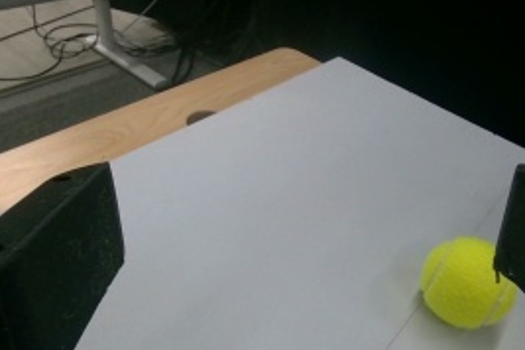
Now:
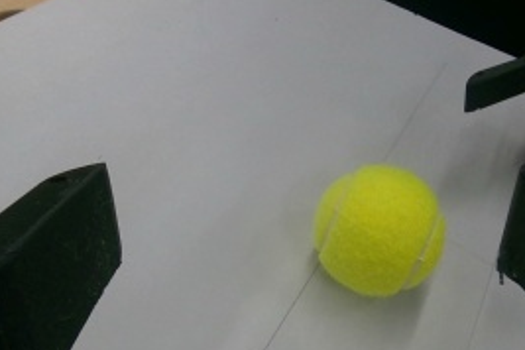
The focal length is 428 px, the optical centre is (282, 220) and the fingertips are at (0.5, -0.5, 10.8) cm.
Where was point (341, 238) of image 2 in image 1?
[444, 280]
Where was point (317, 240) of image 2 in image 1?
[424, 283]
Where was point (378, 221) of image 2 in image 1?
[471, 271]
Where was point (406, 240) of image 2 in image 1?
[489, 286]
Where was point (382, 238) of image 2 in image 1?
[473, 282]
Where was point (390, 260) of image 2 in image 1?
[478, 297]
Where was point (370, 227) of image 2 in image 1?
[465, 274]
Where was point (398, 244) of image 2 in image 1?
[484, 287]
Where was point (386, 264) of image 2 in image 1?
[475, 300]
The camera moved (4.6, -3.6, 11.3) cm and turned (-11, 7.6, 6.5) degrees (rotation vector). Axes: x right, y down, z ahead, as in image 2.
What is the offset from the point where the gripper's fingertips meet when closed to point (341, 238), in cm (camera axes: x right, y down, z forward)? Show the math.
In image 1: (444, 280)
Lens distortion: small
Without the rotation = (444, 280) rotated by (11, -7.6, -6.5) degrees = (382, 182)
Parallax in y = 182 - 238 = -56 px
Pixels from centre = 182 - 220 = -38 px
Depth = (focal length × move down - pixels from centre × move ahead) / parallax = (428 × (-3.6) - (-38) × 11.3) / (-56) = (-1540.8 - (-429.4)) / (-56) = -1111.4 / (-56) = 19.8 cm
Right of the camera = (x - centre x) × depth / focal length = (341 - 282) × 19.8 / 428 = 2.7 cm
Down from the camera = (y - centre y) × depth / focal length = (238 - 220) × 19.8 / 428 = 0.8 cm
Offset = (right, down, depth) - fingertips = (2.7, 0.8, 19.8) - (0.5, -0.5, 10.8) = (2.2, 1.3, 9.0) cm
Between the fingers? no
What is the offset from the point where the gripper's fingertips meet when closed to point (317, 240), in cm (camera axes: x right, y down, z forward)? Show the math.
In image 1: (424, 283)
Lens distortion: small
Without the rotation = (424, 283) rotated by (11, -7.6, -6.5) degrees = (364, 187)
Parallax in y = 187 - 240 = -53 px
Pixels from centre = 187 - 220 = -33 px
Depth = (focal length × move down - pixels from centre × move ahead) / parallax = (428 × (-3.6) - (-33) × 11.3) / (-53) = (-1540.8 - (-372.9)) / (-53) = -1167.9 / (-53) = 22.0 cm
Right of the camera = (x - centre x) × depth / focal length = (317 - 282) × 22.0 / 428 = 1.8 cm
Down from the camera = (y - centre y) × depth / focal length = (240 - 220) × 22.0 / 428 = 1.0 cm
Offset = (right, down, depth) - fingertips = (1.8, 1.0, 22.0) - (0.5, -0.5, 10.8) = (1.3, 1.5, 11.2) cm
Between the fingers? no
